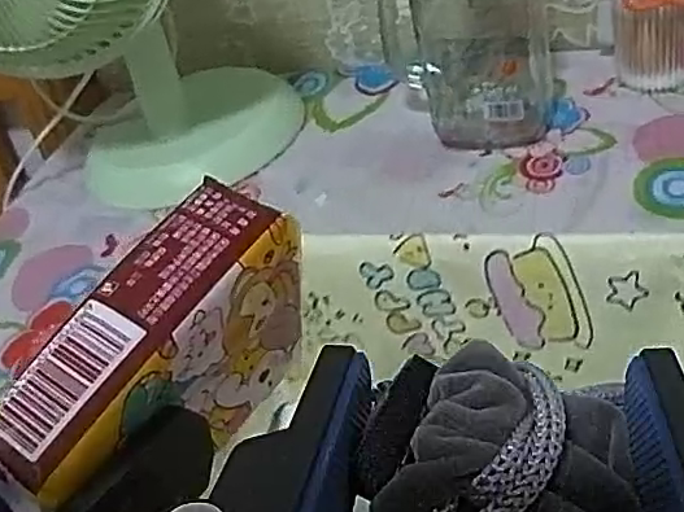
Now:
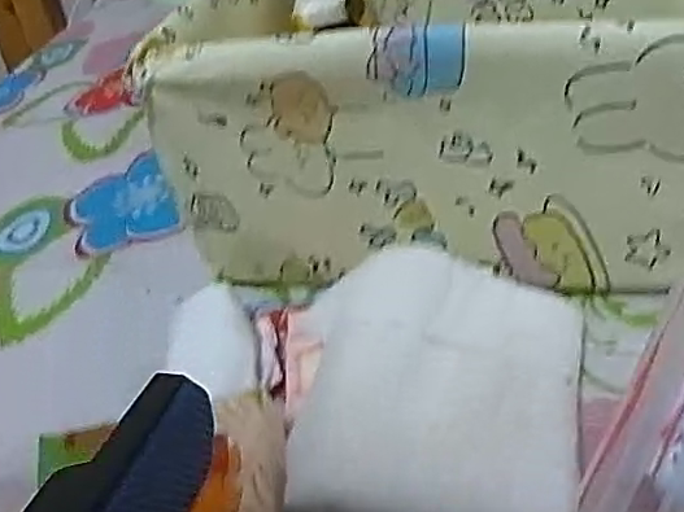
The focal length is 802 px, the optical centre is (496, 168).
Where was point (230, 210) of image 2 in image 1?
out of view
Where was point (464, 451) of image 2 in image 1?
out of view
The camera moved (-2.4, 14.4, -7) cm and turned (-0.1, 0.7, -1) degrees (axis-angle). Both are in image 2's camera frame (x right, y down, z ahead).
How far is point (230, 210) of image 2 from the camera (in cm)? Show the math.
In image 1: out of view, so can't triangulate
Depth ~ 25.8 cm
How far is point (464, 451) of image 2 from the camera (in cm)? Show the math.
In image 1: out of view, so can't triangulate
Depth ~ 18.1 cm
